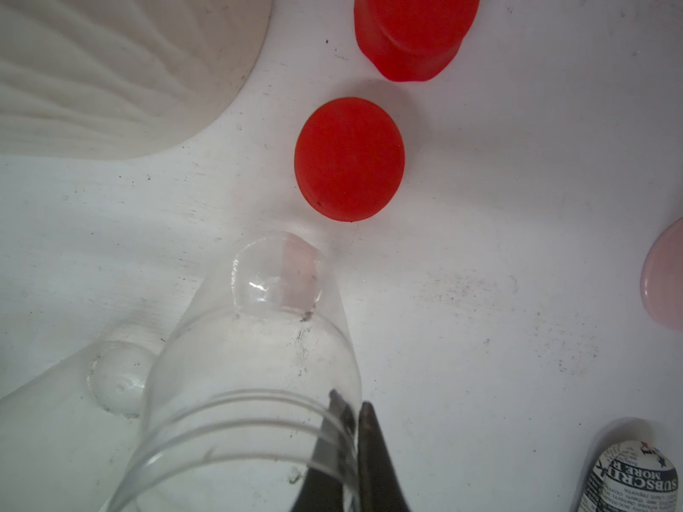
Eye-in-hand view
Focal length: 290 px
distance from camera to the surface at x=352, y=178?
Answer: Its depth is about 168 mm.
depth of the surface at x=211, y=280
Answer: The camera is 201 mm from the surface at x=211, y=280.
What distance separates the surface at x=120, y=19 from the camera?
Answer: It's roughly 84 mm from the lens.
